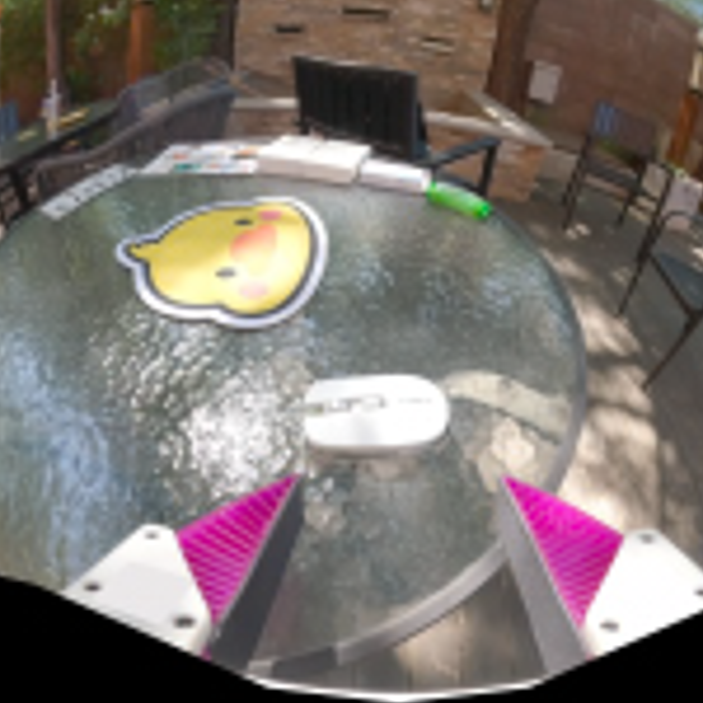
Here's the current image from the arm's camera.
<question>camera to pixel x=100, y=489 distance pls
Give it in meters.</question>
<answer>0.218 meters</answer>
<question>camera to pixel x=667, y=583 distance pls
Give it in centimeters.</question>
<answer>6.3 centimeters</answer>
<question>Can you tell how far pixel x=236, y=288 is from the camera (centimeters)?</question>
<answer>37.2 centimeters</answer>
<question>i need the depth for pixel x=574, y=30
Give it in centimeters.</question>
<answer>285.5 centimeters</answer>
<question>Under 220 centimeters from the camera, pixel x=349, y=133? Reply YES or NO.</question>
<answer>YES</answer>
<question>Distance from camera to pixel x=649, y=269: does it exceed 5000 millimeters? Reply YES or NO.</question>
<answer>NO</answer>
